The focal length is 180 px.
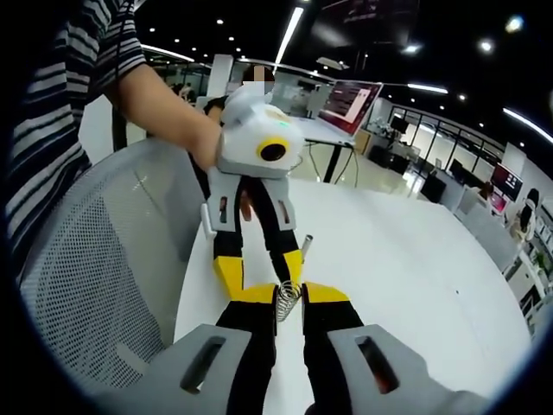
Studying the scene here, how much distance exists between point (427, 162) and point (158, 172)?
18.538 ft

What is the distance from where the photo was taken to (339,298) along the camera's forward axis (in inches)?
3.26

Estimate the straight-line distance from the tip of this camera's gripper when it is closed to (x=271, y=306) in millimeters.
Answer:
48

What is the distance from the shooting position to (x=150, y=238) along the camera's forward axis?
0.699 ft

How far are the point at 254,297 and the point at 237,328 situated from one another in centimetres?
2.8

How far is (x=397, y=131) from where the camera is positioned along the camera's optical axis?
390.2 cm

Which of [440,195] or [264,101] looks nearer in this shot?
[264,101]

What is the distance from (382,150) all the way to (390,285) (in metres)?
4.86

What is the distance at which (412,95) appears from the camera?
383.4 centimetres

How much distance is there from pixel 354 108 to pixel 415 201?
20.31 inches

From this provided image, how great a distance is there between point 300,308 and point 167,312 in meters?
0.19

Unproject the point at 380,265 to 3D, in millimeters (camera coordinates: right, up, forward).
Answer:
(201, -125, 327)

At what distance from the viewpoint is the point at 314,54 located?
12.456 feet

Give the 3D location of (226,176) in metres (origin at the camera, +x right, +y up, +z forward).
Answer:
(-0.053, 0.027, 0.166)

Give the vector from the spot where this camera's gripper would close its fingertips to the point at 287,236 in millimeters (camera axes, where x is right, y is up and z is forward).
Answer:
(0, 31, 52)

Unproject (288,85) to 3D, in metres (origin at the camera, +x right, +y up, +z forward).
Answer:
(0.146, 3.587, 4.631)

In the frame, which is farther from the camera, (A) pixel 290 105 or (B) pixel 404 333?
(A) pixel 290 105

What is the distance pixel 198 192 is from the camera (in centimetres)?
36.4

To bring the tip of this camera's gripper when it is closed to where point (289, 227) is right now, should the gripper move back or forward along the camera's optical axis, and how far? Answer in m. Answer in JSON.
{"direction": "forward", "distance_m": 0.057}

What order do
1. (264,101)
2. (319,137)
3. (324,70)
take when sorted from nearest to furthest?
(264,101) < (319,137) < (324,70)

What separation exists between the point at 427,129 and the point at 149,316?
6.14 metres

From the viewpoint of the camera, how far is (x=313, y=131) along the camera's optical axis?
23.39 inches

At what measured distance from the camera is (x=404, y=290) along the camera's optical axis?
0.27 m

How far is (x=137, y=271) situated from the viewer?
0.17m

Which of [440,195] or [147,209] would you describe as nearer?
[147,209]

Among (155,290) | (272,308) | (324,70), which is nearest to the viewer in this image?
(272,308)

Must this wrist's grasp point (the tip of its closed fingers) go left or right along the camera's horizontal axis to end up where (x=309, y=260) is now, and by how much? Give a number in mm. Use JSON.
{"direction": "right", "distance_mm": 43}
